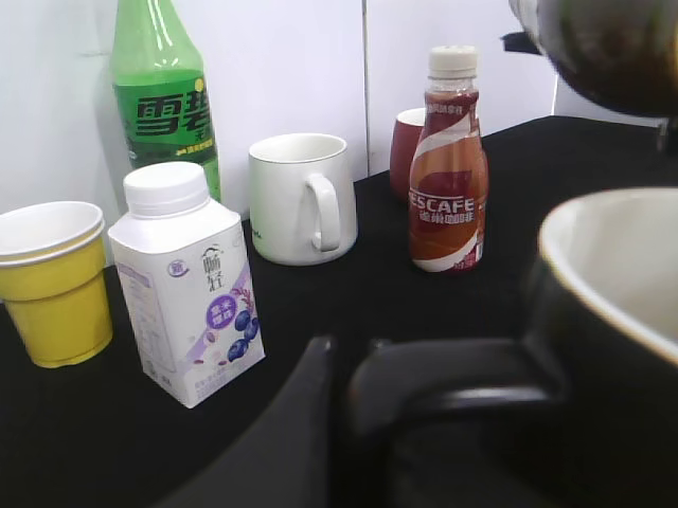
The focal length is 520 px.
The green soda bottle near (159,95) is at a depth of 13 inches.
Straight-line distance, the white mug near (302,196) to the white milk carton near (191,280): 6 inches.
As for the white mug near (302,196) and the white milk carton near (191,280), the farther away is the white mug.
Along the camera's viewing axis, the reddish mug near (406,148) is 19 inches out.
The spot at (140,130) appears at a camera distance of 13 inches.
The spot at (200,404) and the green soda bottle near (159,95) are 7 inches apart.
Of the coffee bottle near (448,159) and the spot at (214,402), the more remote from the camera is the coffee bottle near (448,159).
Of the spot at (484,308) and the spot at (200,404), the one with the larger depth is the spot at (484,308).
